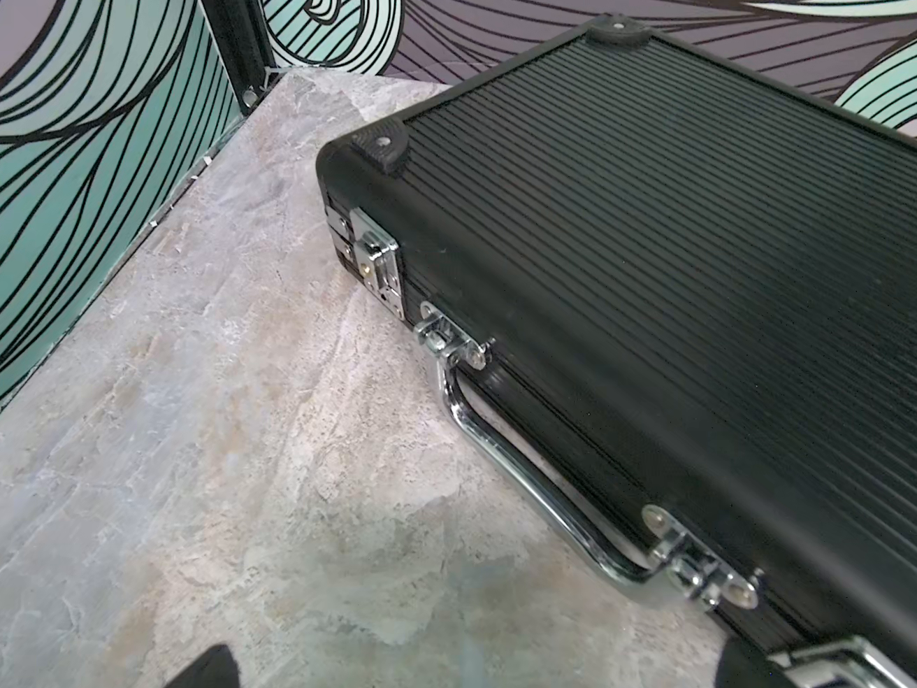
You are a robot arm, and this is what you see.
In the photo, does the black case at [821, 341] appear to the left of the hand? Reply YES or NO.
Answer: NO
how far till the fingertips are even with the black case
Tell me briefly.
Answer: 7.7 centimeters along the approach axis.
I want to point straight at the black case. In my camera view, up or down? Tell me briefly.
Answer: Up, in the image.
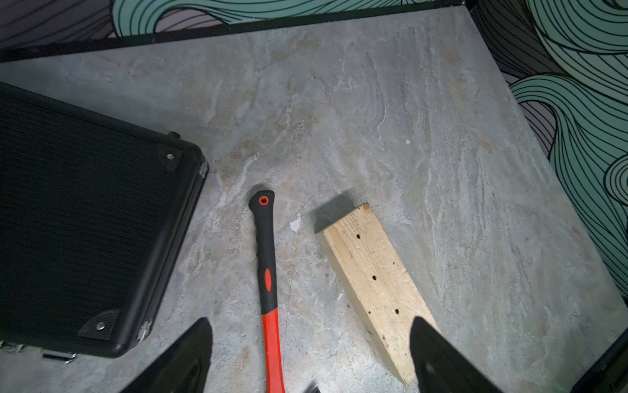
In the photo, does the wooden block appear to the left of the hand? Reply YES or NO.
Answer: NO
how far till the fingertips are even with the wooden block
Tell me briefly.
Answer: 13.9 centimeters along the approach axis.
